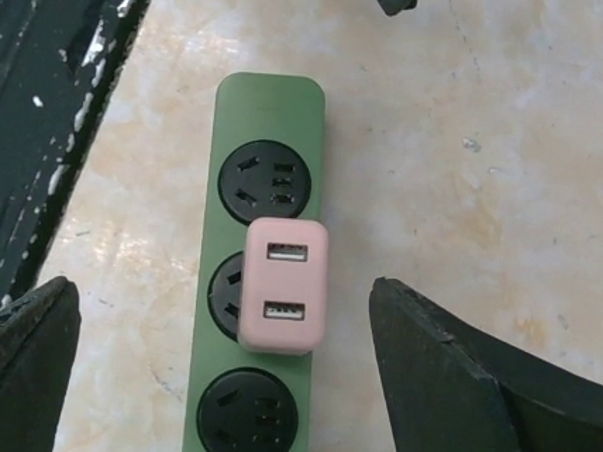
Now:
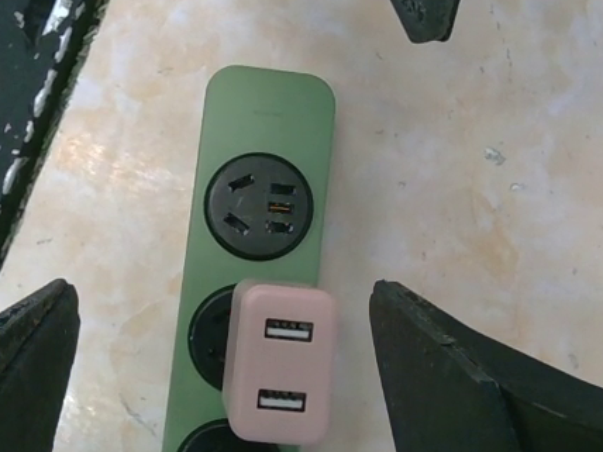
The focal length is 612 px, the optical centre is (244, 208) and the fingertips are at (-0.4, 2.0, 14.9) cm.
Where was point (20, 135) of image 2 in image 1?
[63, 146]
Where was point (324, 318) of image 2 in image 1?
[317, 241]
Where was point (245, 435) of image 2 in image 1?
[256, 342]
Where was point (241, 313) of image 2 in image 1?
[249, 242]
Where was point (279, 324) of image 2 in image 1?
[279, 247]
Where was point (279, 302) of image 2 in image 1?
[278, 229]
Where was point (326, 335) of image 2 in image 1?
[318, 255]
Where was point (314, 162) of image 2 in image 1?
[310, 145]
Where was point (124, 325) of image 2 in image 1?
[152, 304]
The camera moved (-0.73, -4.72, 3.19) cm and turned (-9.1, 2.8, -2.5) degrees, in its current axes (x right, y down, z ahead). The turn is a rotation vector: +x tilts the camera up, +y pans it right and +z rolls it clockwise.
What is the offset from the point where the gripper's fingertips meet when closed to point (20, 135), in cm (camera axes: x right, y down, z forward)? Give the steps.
In image 1: (63, 146)
Lens distortion: small
Corrected for the turn = (63, 146) rotated by (9.1, -2.8, 2.5) degrees = (29, 34)
Disparity in y = 34 − 135 = -101 px
Pixels from centre = 34 − 208 = -174 px
Depth = (focal length × move down − pixels from centre × move ahead) ÷ disparity = (612 × (-4.72) − (-174) × 3.19) ÷ (-101) = (-2888.64 − (-555.06)) ÷ (-101) = -2333.58 ÷ (-101) = 23.1 cm
Right of the camera = (x − centre x) × depth ÷ focal length = (20 − 244) × 23.1 ÷ 612 = -8.5 cm
Down from the camera = (y − centre y) × depth ÷ focal length = (135 − 208) × 23.1 ÷ 612 = -2.8 cm
From the fingertips = (right, down, depth) − fingertips = (-8.5, -2.8, 23.1) − (-0.4, 2.0, 14.9) = (-8.1, -4.8, 8.2) cm
Between the fingers? no
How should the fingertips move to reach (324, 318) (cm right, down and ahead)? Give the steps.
In image 1: (317, 241)
Lens distortion: small
Corrected for the turn = (317, 241) rotated by (9.1, -2.8, 2.5) degrees = (288, 146)
Disparity in y = 146 − 318 = -172 px
Pixels from centre = 146 − 208 = -62 px
Depth = (focal length × move down − pixels from centre × move ahead) ÷ disparity = (612 × (-4.72) − (-62) × 3.19) ÷ (-172) = (-2888.64 − (-197.78)) ÷ (-172) = -2690.86 ÷ (-172) = 15.6 cm
Right of the camera = (x − centre x) × depth ÷ focal length = (324 − 244) × 15.6 ÷ 612 = 2.0 cm
Down from the camera = (y − centre y) × depth ÷ focal length = (318 − 208) × 15.6 ÷ 612 = 2.8 cm
From the fingertips = (right, down, depth) − fingertips = (2.0, 2.8, 15.6) − (-0.4, 2.0, 14.9) = (2.4, 0.8, 0.7) cm
Between the fingers? maybe
